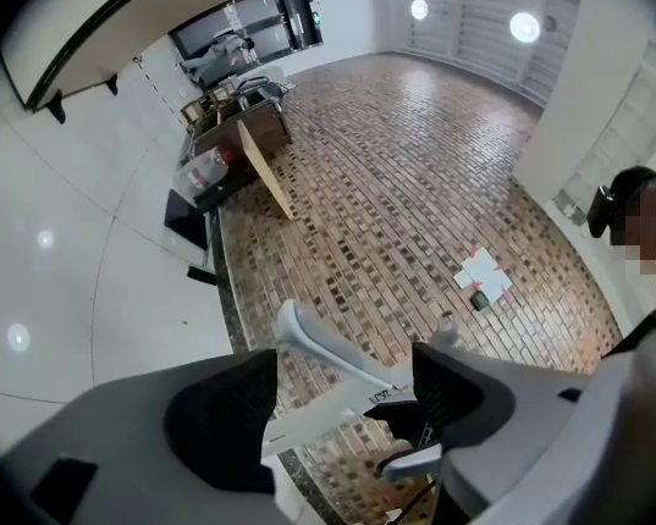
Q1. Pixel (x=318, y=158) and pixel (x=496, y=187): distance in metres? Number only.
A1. 1.51

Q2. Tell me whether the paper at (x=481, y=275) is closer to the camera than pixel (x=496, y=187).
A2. Yes

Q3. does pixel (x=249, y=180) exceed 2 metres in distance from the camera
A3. No

